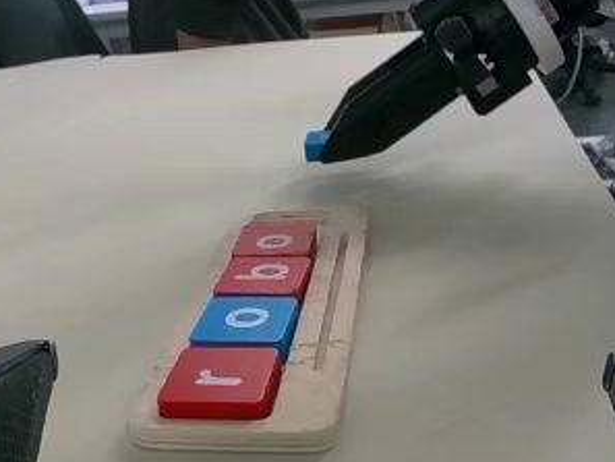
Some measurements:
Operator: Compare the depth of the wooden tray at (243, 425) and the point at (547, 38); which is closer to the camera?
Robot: wooden tray at (243, 425)
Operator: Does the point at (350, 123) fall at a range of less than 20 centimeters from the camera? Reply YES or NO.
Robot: NO
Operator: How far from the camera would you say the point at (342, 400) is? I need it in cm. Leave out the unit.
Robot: 21.8
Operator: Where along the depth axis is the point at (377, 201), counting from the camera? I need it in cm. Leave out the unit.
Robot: 37.2
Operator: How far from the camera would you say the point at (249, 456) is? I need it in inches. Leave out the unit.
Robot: 8.1
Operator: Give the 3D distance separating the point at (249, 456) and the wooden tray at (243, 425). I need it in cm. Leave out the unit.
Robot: 0.8
